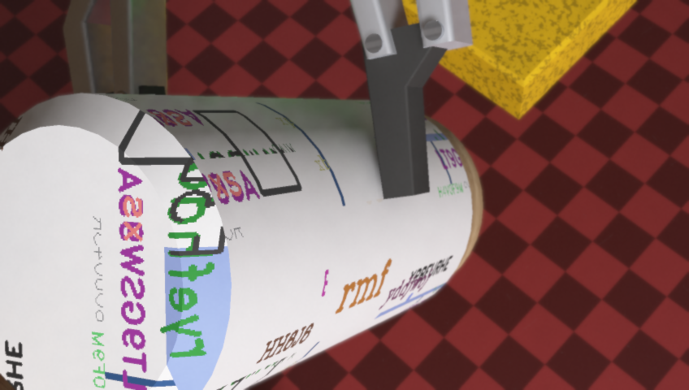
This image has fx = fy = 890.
between the jar at 210,237 and point 422,183 which is further from camera
Tell me briefly.
Answer: The farther one is point 422,183.
Determine whether point 322,311 is positioned farther from the camera than point 114,5. Yes or no?
Answer: No.
Where along the depth axis is point 443,223, counting from the camera, in cm? Tell me briefly.
Answer: 24.9 cm.
From where this photo was taken, how far away is point 68,319, in cm? Tell me briefly.
Answer: Estimated at 16.9 cm.
Guess how far point 366,333 is from the lens. In cm, please. Tell me briefly.
Answer: I'd estimate 115.7 cm.
how far away is point 119,34 from the camera in this shot
In cm, please. Tell me briefly.
Answer: I'd estimate 24.5 cm.
what is distance between point 422,183 and the jar at 210,237
In cm, please. Tell me briefly.
Answer: The distance is about 7.4 cm.
How far does point 366,333 sit from point 322,311, in cm? Tell me briefly.
Answer: My estimate is 97.6 cm.
